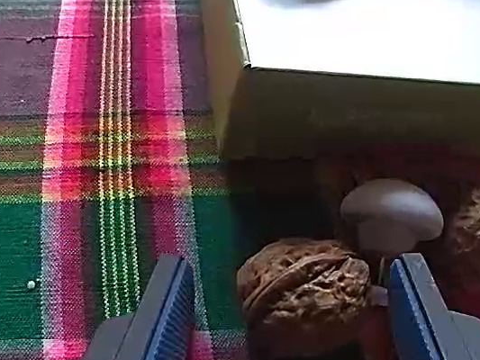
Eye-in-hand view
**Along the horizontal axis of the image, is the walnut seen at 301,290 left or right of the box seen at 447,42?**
left

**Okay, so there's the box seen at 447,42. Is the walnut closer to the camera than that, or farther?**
closer

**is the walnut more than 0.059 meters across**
Nope.

